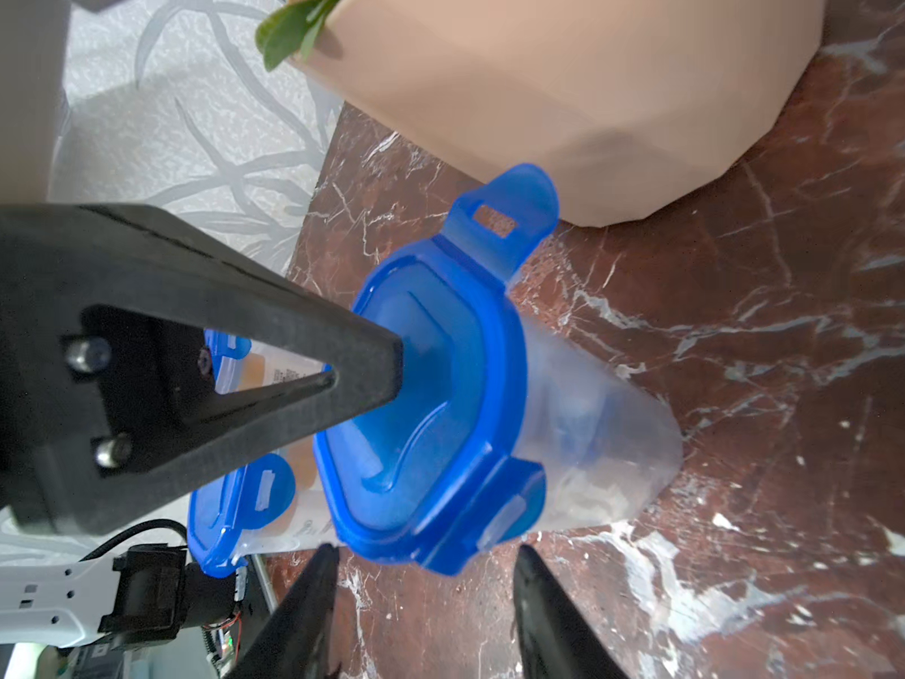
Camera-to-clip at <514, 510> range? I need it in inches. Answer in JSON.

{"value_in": 3.5}

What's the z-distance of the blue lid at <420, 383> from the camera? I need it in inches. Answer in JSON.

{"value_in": 4.0}

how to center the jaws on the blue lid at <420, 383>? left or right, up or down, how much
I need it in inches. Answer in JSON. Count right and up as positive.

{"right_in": 0.0, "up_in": 1.3}

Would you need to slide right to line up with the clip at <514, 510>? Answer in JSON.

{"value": true}

